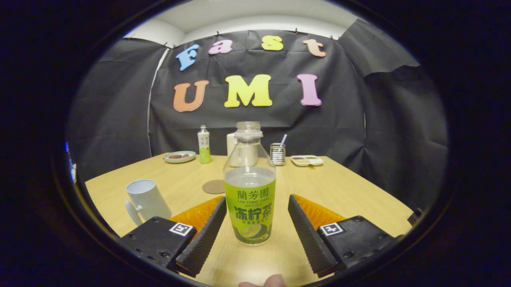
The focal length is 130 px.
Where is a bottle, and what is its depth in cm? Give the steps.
Location: (249, 168)
Opposite edges: (224, 185), (275, 182)
Size in pixels = sqrt((275 - 224)**2 + (185 - 182)**2) = 51 px
Real size ~ 5.3 cm
Depth = focal length * real size / size in pixels = 130 * 5.3 / 51 = 13.5 cm
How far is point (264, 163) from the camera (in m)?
0.134
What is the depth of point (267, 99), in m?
0.798
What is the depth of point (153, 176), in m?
0.371
